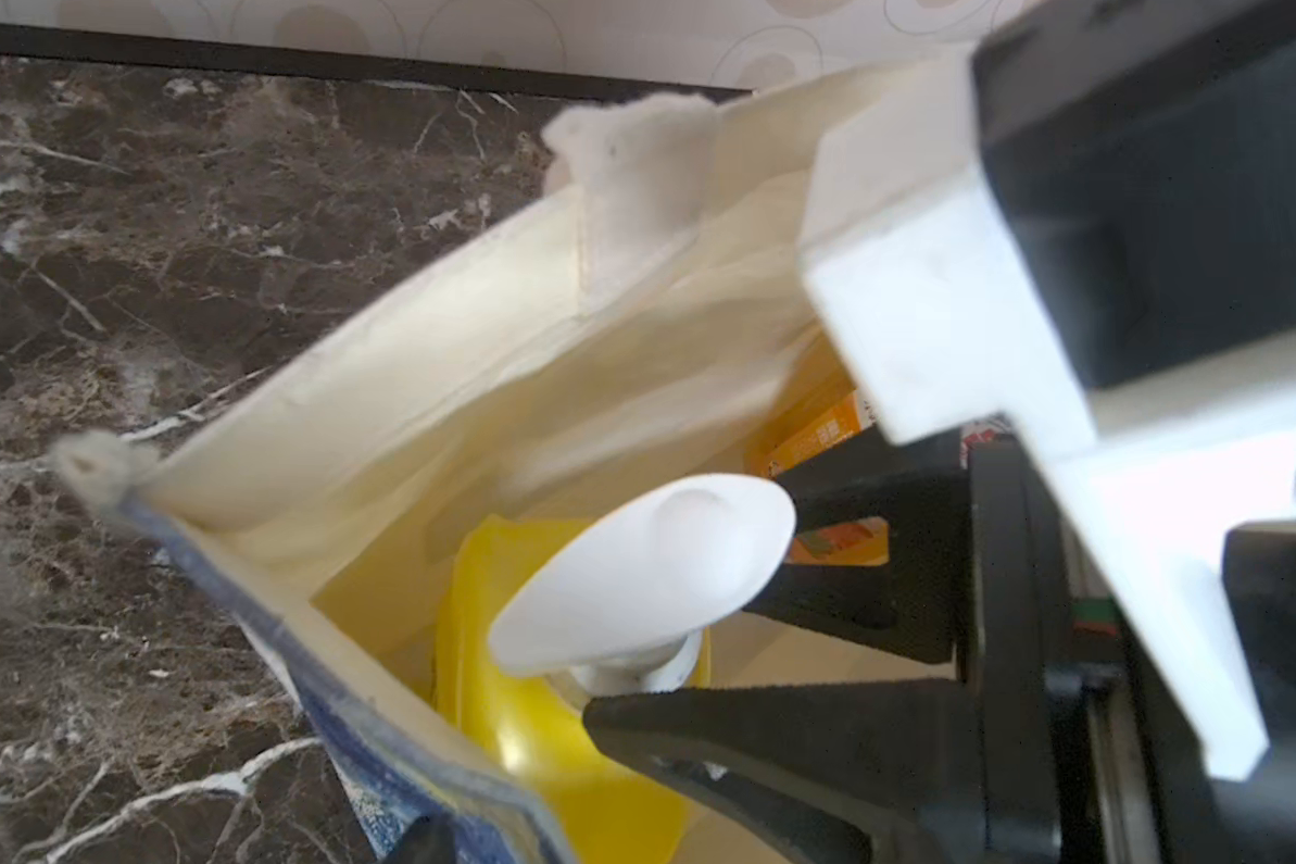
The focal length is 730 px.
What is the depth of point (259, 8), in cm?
44.8
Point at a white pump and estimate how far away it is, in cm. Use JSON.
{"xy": [676, 558], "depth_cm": 12.6}
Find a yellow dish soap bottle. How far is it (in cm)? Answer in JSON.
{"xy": [581, 608], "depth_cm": 12.9}
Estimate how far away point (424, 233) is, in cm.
44.3
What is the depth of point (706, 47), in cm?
56.2
